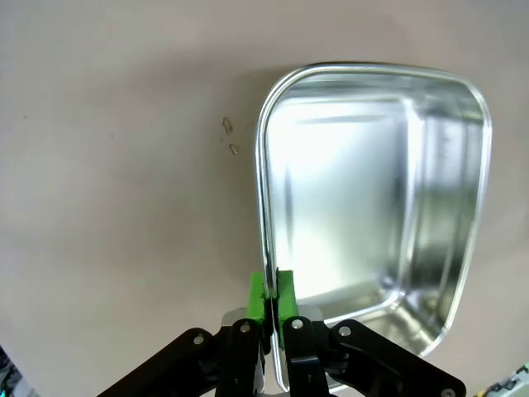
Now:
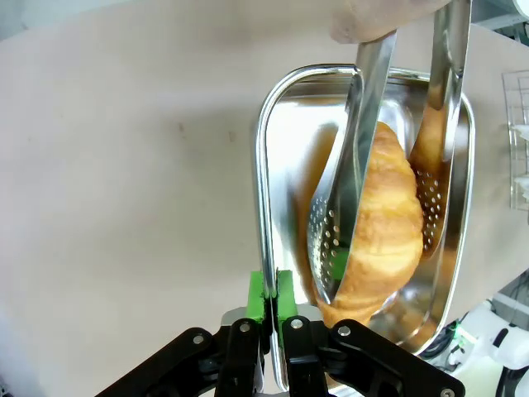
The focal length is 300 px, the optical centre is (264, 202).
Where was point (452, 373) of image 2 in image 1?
[509, 391]
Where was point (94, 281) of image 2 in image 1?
[106, 346]
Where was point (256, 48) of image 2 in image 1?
out of view
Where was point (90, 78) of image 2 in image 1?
[61, 45]
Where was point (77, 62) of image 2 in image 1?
[42, 22]
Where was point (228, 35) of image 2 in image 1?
out of view
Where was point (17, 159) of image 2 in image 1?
out of view
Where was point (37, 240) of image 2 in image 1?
[25, 290]
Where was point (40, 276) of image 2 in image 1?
[38, 331]
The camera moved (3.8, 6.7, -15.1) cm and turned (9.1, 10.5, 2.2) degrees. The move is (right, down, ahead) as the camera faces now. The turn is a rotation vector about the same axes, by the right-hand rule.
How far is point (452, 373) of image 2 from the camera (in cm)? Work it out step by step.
Same point in image 1: (509, 391)
Lens distortion: too large to triangulate
Depth by eye ≈ 69.5 cm
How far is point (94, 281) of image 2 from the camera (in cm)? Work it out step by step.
Same point in image 1: (106, 346)
Lens distortion: too large to triangulate
Depth by eye ≈ 31.6 cm
